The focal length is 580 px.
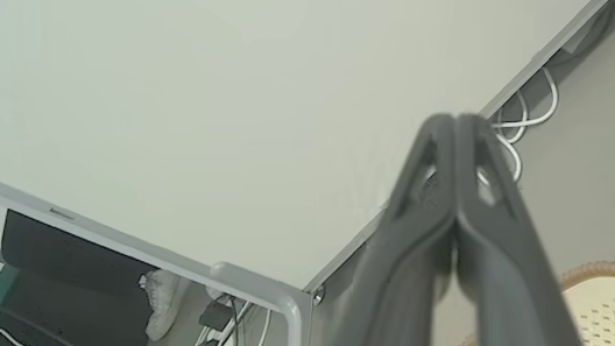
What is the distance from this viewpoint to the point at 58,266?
2072mm

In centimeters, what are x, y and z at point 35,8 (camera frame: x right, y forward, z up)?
(-32.9, 78.0, 20.6)

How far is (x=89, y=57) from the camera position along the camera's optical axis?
820 mm

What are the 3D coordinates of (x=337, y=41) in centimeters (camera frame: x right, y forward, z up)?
(3.8, 77.5, 17.8)

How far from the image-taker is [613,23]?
29.78 inches

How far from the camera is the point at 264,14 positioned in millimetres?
758

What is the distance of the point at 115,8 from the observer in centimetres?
77.0

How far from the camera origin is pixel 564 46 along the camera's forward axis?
806 mm

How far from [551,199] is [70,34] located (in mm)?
661

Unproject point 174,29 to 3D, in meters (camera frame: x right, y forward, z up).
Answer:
(-0.168, 0.782, 0.186)

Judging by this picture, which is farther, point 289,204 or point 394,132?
point 289,204

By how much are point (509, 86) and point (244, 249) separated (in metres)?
0.53

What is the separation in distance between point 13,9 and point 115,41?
119mm

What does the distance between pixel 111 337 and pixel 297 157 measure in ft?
4.91

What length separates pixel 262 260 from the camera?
1.06m

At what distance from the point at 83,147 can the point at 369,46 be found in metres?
0.44

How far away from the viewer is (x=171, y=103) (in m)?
0.86

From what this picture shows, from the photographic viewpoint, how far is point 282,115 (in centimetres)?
86.1

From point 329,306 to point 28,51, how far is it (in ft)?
2.16

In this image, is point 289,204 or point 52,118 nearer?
point 52,118
